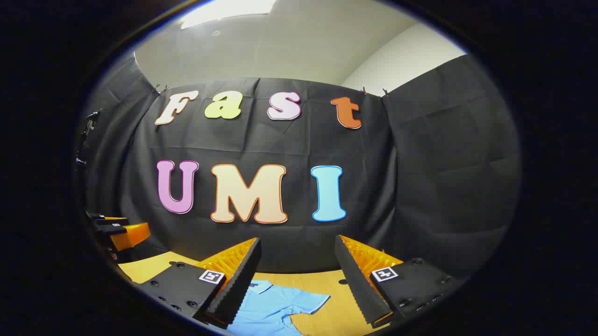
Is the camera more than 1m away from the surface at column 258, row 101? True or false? false
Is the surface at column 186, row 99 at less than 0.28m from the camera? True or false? false
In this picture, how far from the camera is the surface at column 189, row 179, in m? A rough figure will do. The estimated depth of the surface at column 189, row 179 from the camera is 0.57m.
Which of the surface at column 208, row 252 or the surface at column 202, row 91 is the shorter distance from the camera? Comparing how far the surface at column 208, row 252 and the surface at column 202, row 91 are from the camera, the nearer is the surface at column 208, row 252.
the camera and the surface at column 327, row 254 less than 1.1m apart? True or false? true
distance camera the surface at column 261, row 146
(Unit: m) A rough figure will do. From where the picture was taken, the surface at column 261, row 146 is about 0.71m away.
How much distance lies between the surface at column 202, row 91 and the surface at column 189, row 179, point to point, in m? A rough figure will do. Measured in 3D, the distance from the surface at column 202, row 91 to the surface at column 189, row 179 is 0.64m.
